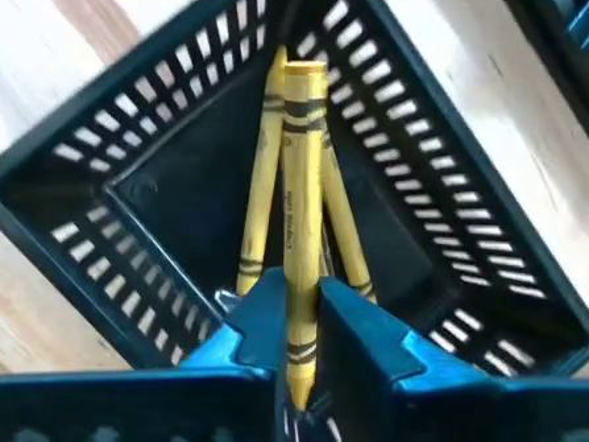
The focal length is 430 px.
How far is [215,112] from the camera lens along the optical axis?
0.16m

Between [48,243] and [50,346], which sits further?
[50,346]

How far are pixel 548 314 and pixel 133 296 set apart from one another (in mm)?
135

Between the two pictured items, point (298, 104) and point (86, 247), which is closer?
point (298, 104)

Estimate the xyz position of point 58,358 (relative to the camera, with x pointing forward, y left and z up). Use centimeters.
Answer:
(15.9, 9.1, -5.3)

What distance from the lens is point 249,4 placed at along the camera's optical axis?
0.12 metres

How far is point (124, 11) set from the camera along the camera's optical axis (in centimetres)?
14.9

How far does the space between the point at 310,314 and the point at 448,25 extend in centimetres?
13.6

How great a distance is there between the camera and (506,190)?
0.13 meters

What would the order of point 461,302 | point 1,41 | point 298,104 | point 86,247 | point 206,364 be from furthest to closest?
point 461,302 > point 1,41 > point 86,247 > point 298,104 > point 206,364

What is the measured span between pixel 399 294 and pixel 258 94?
0.10 m

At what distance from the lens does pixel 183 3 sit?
0.15 meters

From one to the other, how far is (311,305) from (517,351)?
95mm

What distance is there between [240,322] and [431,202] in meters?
0.10

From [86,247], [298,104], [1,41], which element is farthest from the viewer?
[1,41]

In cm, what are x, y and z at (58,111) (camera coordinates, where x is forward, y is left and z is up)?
(10.1, 5.7, 2.7)

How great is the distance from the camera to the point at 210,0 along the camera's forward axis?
105 millimetres

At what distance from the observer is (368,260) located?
0.576ft

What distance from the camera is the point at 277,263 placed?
16.5cm

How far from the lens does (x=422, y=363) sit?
65 millimetres

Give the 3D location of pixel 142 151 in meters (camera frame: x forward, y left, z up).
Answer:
(0.151, 0.055, 0.025)

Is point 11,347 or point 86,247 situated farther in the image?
point 11,347

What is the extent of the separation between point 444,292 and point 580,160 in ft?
0.28
